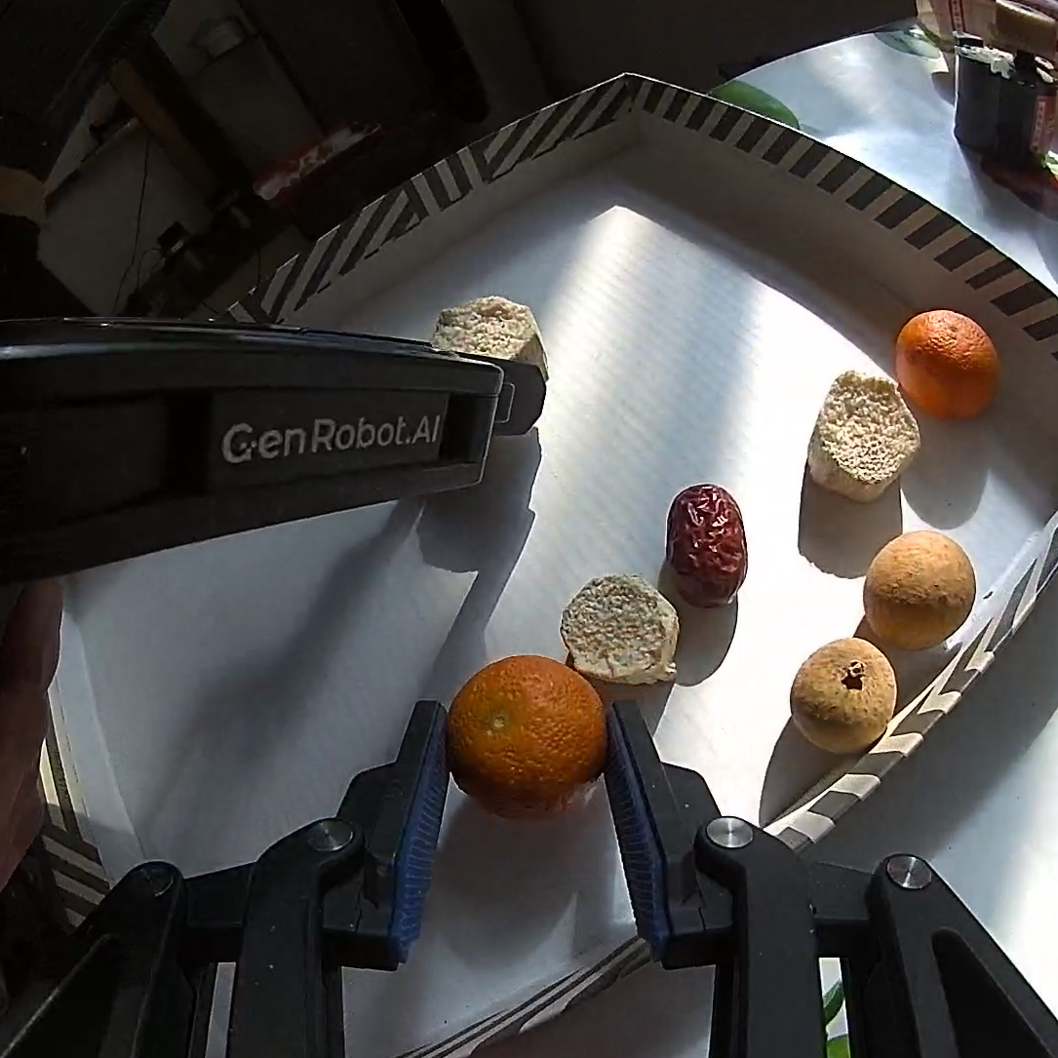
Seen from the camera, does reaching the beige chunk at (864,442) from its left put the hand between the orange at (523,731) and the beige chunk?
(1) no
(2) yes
2
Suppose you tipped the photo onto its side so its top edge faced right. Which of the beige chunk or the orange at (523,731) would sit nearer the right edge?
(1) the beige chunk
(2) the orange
1
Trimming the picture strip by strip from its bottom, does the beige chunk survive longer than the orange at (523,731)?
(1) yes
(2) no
1
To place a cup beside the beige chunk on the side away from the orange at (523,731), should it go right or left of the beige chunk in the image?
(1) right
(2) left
1
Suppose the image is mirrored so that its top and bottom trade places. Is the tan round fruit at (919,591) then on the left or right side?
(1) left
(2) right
2
